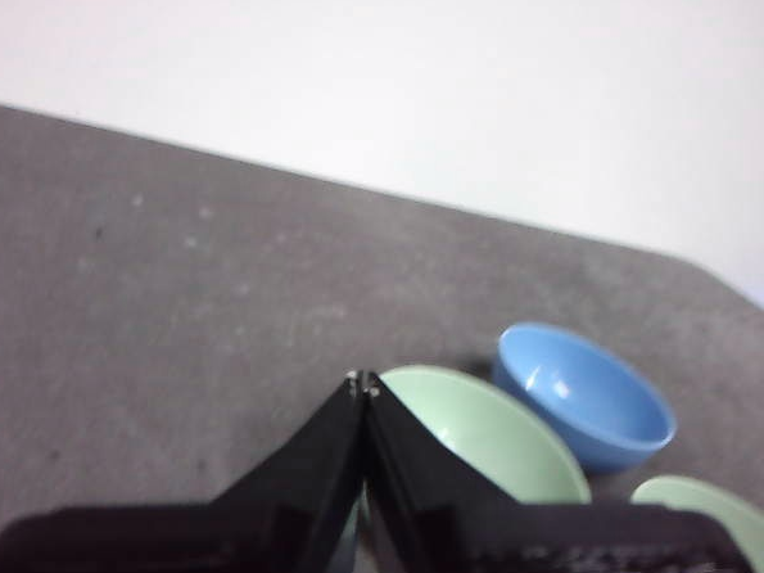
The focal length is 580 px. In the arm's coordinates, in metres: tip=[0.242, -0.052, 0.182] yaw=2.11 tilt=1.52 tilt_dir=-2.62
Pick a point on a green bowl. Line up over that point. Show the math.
Green bowl: pixel (494, 434)
Where the gripper would land: below the image
Error right in the image ≈ 0.136 m
Error up in the image ≈ 0.197 m
Image right, in the arm's axes = (cos(yaw), sin(yaw)) = (cos(2.11), sin(2.11)) = (-0.513, 0.858)
Image up, in the arm's axes = (-sin(yaw), cos(yaw)) = (-0.858, -0.513)
Move = error right × image right + error up × image up = 0.136 × (-0.513, 0.858) + 0.197 × (-0.858, -0.513) = (-0.239, 0.016) m
Target = tip + move = (0.242, -0.052) + (-0.239, 0.016) = (0.003, -0.036) m
Length of the move = √((-0.239)² + 0.016²) = 0.240 m
Lined up before the move (within 0.02 m)? 0.240 ≥ 0.02, so no
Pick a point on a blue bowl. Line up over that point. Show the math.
Blue bowl: pixel (586, 396)
Where the gripper would land: below the image
Error right in the image ≈ 0.249 m
Error up in the image ≈ 0.305 m
Image right, in the arm's axes = (cos(yaw), sin(yaw)) = (cos(2.11), sin(2.11)) = (-0.513, 0.858)
Image up, in the arm's axes = (-sin(yaw), cos(yaw)) = (-0.858, -0.513)
Move = error right × image right + error up × image up = 0.249 × (-0.513, 0.858) + 0.305 × (-0.858, -0.513) = (-0.389, 0.057) m
Target = tip + move = (0.242, -0.052) + (-0.389, 0.057) = (-0.147, 0.005) m
Length of the move = √((-0.389)² + 0.057²) = 0.393 m
Lined up before the move (within 0.02 m)? 0.393 ≥ 0.02, so no
